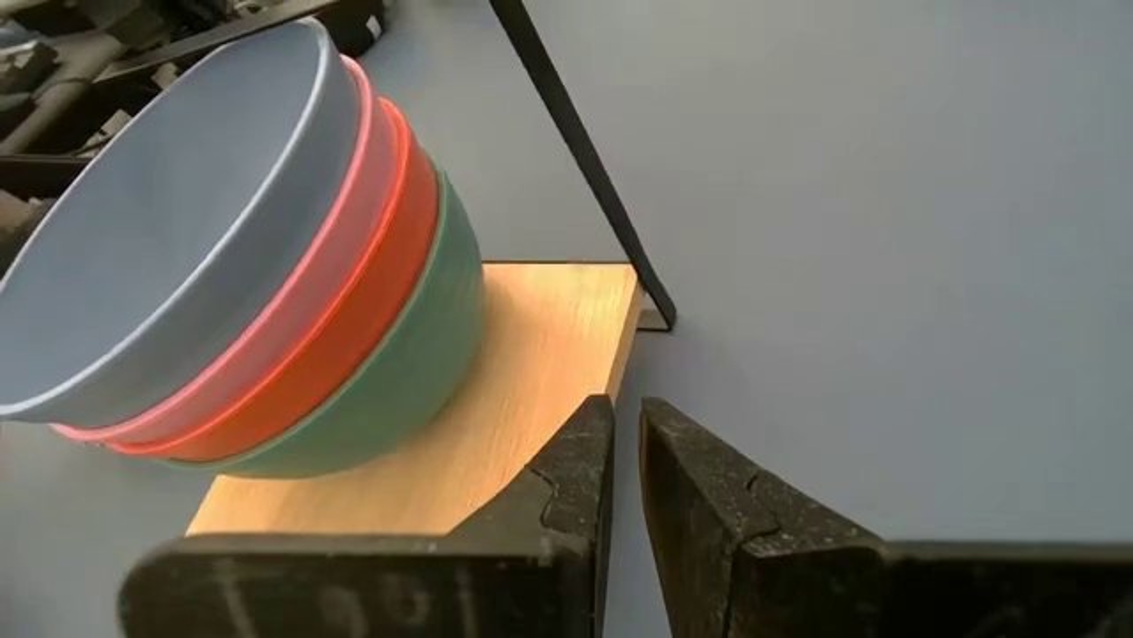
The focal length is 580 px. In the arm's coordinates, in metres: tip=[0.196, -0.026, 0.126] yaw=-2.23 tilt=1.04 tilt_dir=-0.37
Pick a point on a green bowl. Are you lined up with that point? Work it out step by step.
Green bowl: at (395, 392)
Spot straight below the gripper: (759, 560)
Gap right in the picture ≈ -0.085 m
Gap up in the picture ≈ 0.036 m
Picture right, in the arm's axes = (cos(yaw), sin(yaw)) = (cos(-2.23), sin(-2.23)) = (-0.612, -0.790)
Picture up, in the arm's axes = (-sin(yaw), cos(yaw)) = (0.790, -0.612)
Move = gap right × picture right + gap up × picture up = -0.085 × (-0.612, -0.790) + 0.036 × (0.790, -0.612) = (0.080, 0.045) m
Goal = tip + move = (0.196, -0.026) + (0.080, 0.045) = (0.276, 0.019) m
Length of the move = √(0.080² + 0.045²) = 0.092 m
Lined up (within 0.02 m)? 0.092 ≥ 0.02, so no
